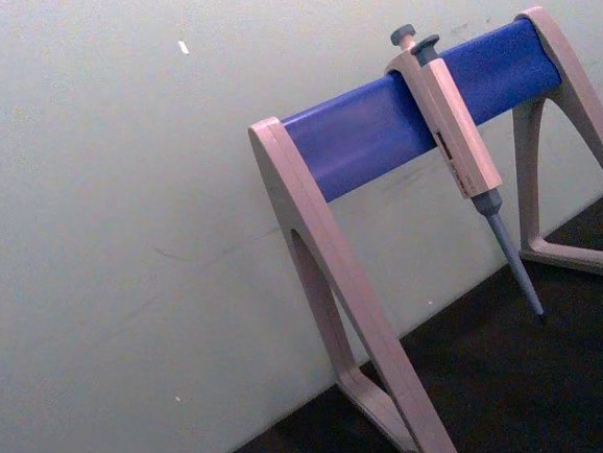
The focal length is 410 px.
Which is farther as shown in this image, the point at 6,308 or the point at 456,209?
the point at 456,209

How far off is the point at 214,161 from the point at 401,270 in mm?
223

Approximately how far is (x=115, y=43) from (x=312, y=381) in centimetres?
37.5

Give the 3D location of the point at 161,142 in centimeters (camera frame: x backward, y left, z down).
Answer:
(-37.1, 12.6, -7.6)

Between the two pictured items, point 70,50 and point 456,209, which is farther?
point 456,209

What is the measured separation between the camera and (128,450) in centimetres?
38.9

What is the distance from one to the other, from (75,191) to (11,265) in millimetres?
79

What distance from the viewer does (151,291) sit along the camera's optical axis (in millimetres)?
375

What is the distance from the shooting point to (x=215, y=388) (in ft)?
1.33

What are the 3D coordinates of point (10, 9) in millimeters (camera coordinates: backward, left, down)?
(-336, 239, -178)

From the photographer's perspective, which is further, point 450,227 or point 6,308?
point 450,227

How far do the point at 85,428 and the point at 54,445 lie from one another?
0.03 meters

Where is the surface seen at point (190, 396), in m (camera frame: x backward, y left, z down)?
(-0.399, 0.107, 0.163)

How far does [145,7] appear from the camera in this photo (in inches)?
14.23

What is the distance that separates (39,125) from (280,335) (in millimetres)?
287

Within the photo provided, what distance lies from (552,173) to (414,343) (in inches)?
10.76

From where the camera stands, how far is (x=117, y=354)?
374 millimetres

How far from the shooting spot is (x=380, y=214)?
0.42 m

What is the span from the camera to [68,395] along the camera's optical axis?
366mm

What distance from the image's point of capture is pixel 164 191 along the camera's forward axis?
0.37 metres

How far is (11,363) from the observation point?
1.153ft
